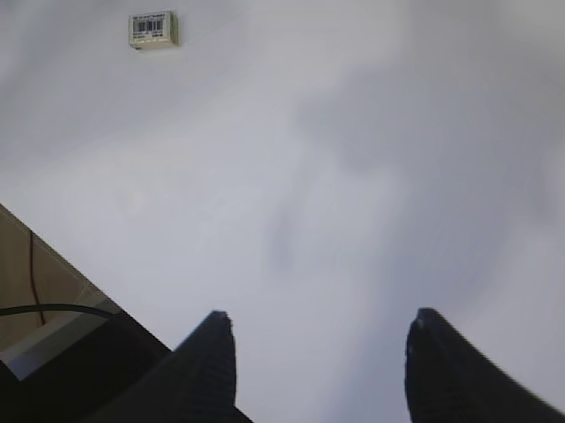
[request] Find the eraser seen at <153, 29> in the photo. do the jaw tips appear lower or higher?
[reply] Lower
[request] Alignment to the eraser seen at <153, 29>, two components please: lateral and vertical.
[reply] Left 11.0 centimetres, then up 5.2 centimetres
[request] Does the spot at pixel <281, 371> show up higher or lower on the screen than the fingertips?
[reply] Lower
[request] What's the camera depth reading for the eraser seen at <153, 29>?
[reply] Approx. 34.9 centimetres
